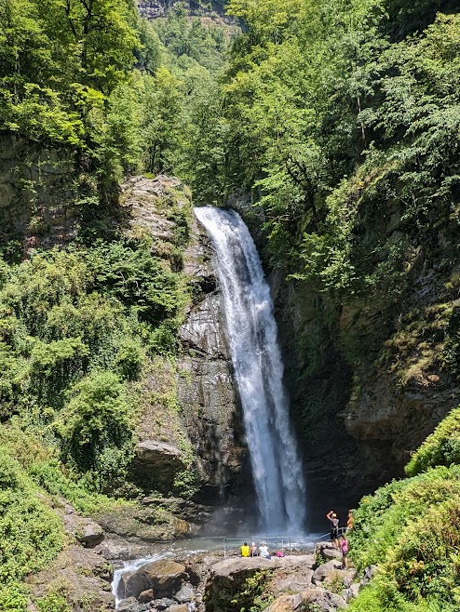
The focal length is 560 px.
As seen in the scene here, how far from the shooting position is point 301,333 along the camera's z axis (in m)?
22.5

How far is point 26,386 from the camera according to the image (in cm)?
2097

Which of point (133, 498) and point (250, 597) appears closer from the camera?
point (250, 597)

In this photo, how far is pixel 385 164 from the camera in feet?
59.9

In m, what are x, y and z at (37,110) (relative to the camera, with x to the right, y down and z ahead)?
(-8.06, -7.56, 24.65)

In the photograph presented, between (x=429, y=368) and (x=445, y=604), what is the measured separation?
9830 mm

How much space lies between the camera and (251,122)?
27.4 metres

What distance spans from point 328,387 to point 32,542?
477 inches

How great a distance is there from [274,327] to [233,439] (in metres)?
5.04

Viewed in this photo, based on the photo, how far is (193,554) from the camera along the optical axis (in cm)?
1670

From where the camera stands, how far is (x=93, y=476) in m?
20.2

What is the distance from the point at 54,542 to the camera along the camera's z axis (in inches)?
596

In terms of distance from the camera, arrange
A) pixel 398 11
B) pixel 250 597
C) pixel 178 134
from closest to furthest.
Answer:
pixel 250 597, pixel 398 11, pixel 178 134

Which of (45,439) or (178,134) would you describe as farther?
(178,134)

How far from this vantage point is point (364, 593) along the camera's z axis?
24.9 ft

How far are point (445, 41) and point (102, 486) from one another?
18.2 m

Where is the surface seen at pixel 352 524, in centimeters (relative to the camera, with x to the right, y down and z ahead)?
(262, 483, 1165)

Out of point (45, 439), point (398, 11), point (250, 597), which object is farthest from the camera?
point (398, 11)

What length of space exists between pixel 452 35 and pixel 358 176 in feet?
14.4

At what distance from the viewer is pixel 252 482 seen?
21.5 m

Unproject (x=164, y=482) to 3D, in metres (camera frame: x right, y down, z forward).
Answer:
(-2.62, 7.06, 20.80)

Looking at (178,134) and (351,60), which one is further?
(178,134)

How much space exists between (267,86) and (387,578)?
2282 cm
